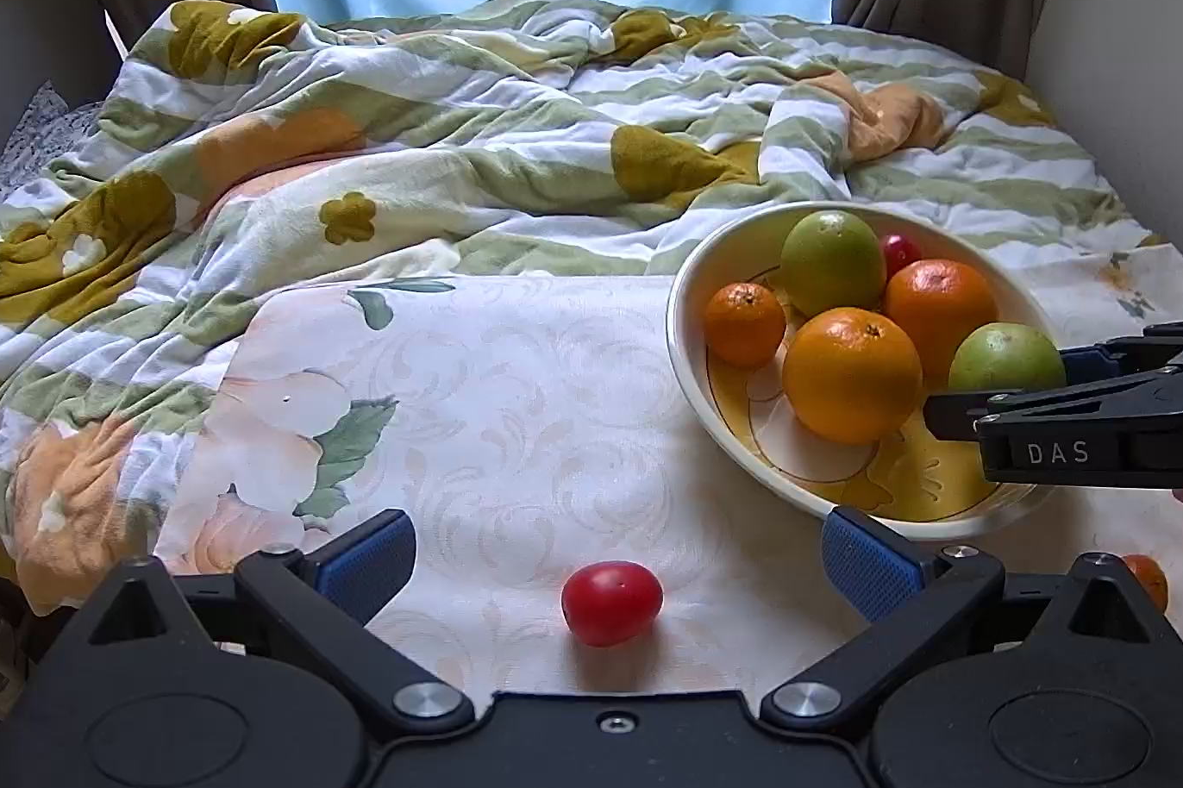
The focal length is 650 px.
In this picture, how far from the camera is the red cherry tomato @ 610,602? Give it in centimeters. The red cherry tomato @ 610,602 sits about 20.1cm away.
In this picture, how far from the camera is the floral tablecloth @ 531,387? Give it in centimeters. The floral tablecloth @ 531,387 sits about 28.7cm away.
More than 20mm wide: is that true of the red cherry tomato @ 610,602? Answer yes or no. Yes
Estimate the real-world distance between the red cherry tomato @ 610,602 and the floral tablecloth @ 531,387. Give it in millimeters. The distance is about 116mm.
